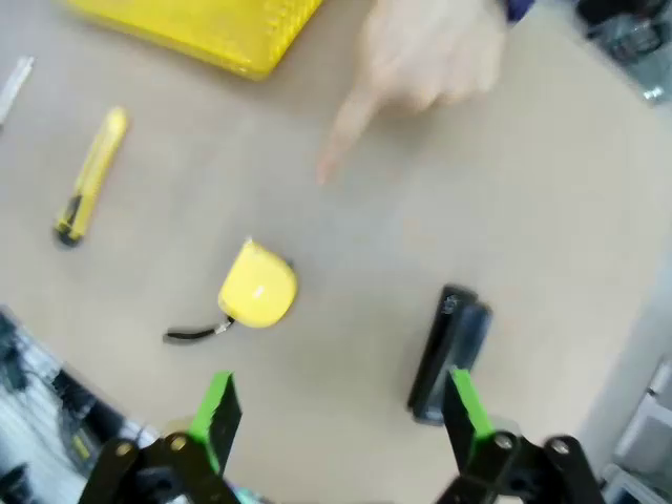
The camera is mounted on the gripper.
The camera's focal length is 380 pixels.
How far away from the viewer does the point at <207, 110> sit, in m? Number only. 0.322
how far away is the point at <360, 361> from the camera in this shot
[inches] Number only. 13.1
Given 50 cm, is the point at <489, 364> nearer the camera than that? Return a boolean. true
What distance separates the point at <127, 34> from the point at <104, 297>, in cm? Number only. 28.4
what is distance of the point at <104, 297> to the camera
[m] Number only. 0.329
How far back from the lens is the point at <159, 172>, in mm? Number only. 325
